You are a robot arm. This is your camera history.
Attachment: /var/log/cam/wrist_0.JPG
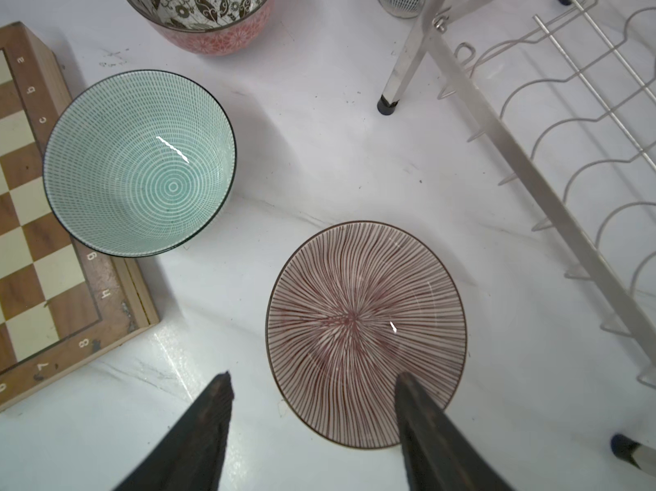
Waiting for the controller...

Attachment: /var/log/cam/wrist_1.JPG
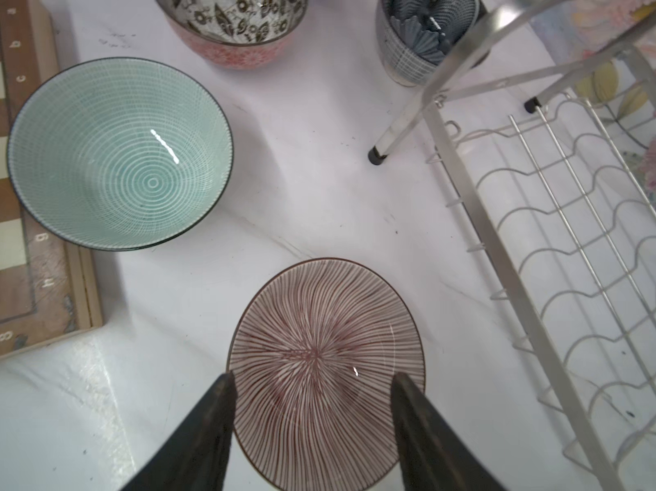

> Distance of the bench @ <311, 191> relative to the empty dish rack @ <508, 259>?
14.9 centimeters
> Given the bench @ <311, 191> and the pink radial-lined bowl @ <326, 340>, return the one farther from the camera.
The bench
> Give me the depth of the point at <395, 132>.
22.5 centimeters
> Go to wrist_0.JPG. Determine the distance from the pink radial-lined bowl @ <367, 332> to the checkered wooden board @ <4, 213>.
26.0 centimeters
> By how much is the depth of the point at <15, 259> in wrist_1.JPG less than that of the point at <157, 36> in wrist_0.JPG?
8.5 centimeters
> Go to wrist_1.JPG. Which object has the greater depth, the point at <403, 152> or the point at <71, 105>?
The point at <403, 152>
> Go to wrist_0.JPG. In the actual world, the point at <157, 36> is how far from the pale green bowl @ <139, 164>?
12.2 centimeters
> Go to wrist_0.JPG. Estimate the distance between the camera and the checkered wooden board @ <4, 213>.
17.0 centimeters
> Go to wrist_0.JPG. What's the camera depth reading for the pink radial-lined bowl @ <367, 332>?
20.7 centimeters
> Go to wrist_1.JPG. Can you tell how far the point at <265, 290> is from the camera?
15.6 centimeters
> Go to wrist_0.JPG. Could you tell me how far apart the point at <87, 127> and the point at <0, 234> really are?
8.9 centimeters
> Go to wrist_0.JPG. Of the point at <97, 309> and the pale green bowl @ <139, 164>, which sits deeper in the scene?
The pale green bowl @ <139, 164>
